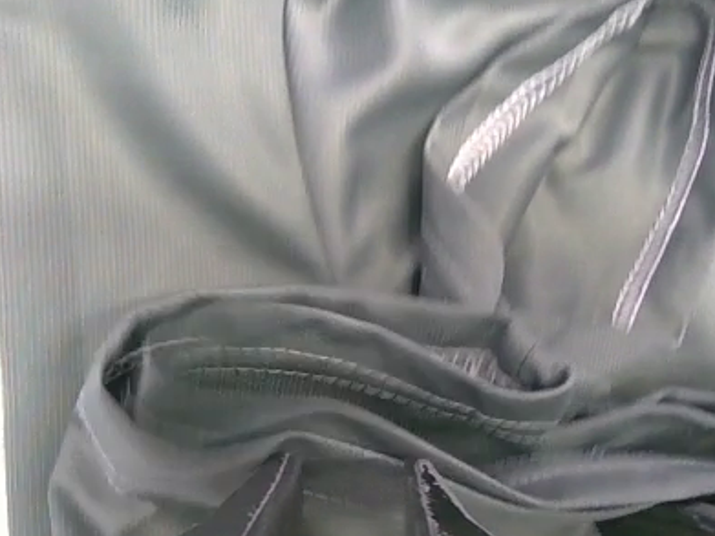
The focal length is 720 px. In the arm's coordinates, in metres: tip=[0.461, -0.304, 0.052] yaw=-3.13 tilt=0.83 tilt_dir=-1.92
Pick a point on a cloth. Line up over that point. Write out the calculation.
Cloth: at (381, 191)
Spot straight below the gripper: (331, 457)
Offset right in the image ≈ 0.016 m
Offset up in the image ≈ 0.062 m
Image right, in the arm's axes = (cos(yaw), sin(yaw)) = (cos(-3.13), sin(-3.13)) = (-1.000, -0.012)
Image up, in the arm's axes = (-sin(yaw), cos(yaw)) = (0.012, -1.000)
Move = offset right × image right + offset up × image up = 0.016 × (-1.000, -0.012) + 0.062 × (0.012, -1.000) = (-0.015, -0.062) m
New position = tip + move = (0.461, -0.304) + (-0.015, -0.062) = (0.446, -0.366) m
Length of the move = √((-0.015)² + (-0.062)²) = 0.064 m
Lined up already (within 0.02 m)? 0.064 ≥ 0.02, so no
